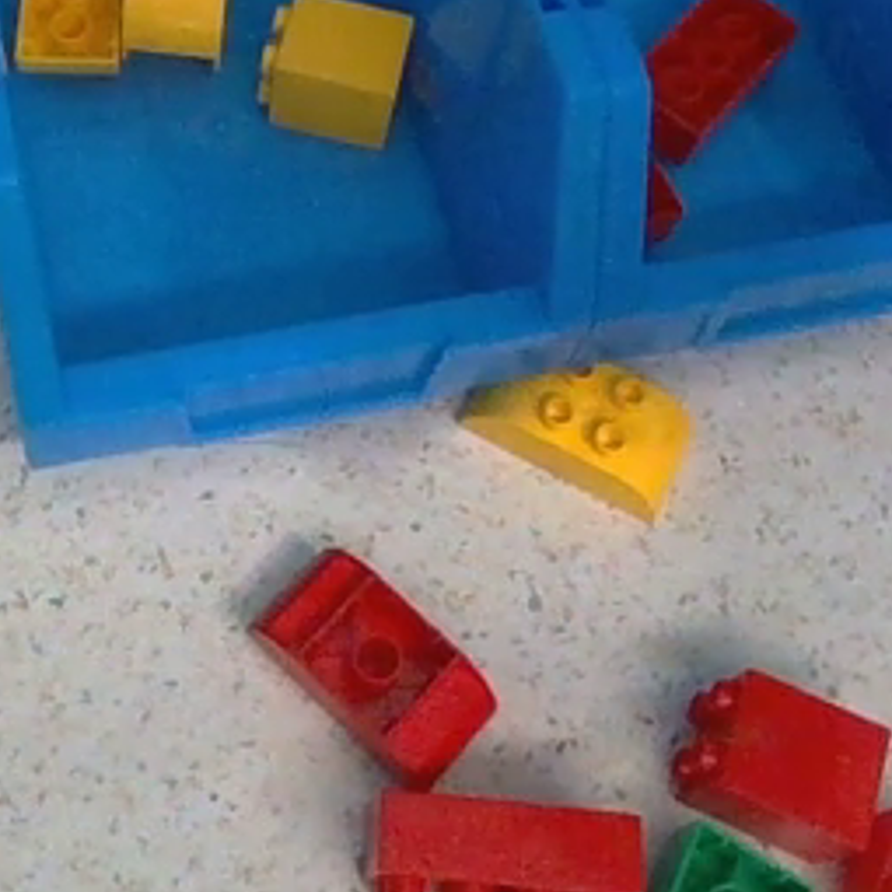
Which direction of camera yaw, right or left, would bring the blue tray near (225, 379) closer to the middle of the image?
left

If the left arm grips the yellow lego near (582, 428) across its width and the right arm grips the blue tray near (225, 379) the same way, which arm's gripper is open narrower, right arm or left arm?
left arm

